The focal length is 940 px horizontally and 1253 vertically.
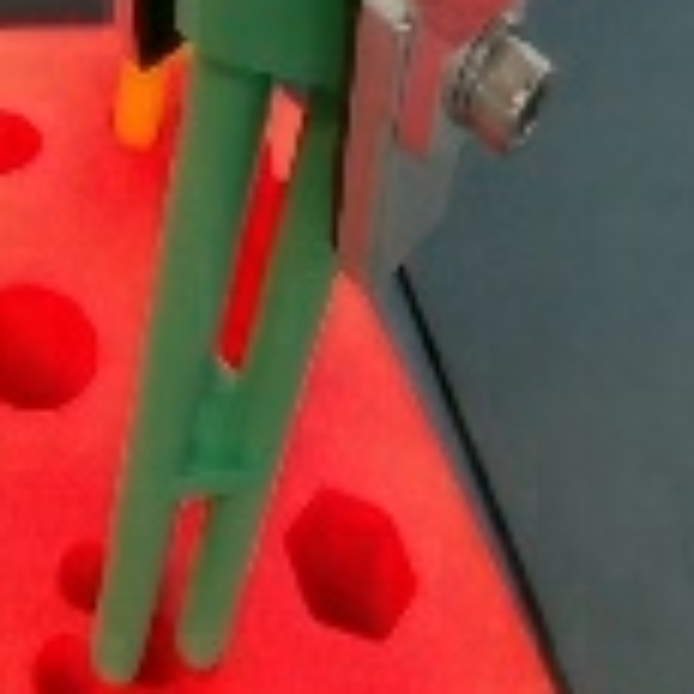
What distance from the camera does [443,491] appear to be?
0.273 m

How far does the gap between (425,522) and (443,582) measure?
1.4 cm

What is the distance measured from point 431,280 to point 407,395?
105 millimetres

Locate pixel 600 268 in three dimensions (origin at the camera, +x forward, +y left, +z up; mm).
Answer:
(353, -90, 22)

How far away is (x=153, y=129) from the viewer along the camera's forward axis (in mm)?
312

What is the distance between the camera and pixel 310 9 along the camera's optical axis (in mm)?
128

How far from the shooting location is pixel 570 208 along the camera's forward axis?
0.368 meters

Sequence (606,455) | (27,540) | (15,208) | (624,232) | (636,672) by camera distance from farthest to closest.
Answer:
(624,232) → (606,455) → (636,672) → (15,208) → (27,540)

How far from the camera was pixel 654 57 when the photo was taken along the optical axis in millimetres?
372

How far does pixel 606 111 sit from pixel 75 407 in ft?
0.751

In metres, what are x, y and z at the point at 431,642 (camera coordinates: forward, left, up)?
(0.244, -0.021, -0.056)

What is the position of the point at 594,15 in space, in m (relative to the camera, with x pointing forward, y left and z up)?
(0.393, -0.099, 0.102)

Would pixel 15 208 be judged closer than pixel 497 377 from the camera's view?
Yes

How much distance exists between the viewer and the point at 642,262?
34.5 cm

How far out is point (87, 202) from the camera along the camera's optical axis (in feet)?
0.947

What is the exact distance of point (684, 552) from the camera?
0.305 m

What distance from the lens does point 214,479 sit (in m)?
0.179

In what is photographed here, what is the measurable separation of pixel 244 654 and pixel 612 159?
0.216 metres

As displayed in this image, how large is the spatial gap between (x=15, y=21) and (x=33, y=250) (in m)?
0.127

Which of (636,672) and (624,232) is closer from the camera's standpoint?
(636,672)

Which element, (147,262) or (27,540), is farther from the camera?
(147,262)

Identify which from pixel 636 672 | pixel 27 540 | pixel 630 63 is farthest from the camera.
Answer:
pixel 630 63

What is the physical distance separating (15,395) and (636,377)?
206 millimetres
